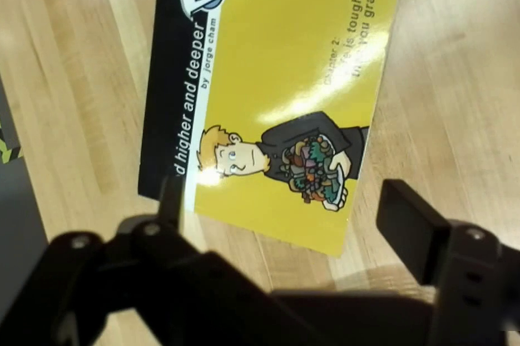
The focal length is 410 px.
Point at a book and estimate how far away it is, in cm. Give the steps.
Position in the image: (275, 17)
Endpoints: (151, 56), (374, 104)
Size in pixels = √((374 - 151)² + (104 - 56)²) = 228 px
True size ≈ 19.0 cm
Depth = focal length × true size / size in pixels = 410 × 19.0 / 228 = 34.2 cm
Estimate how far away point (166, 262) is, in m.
0.098
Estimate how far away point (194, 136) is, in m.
0.355
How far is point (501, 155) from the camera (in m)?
0.272
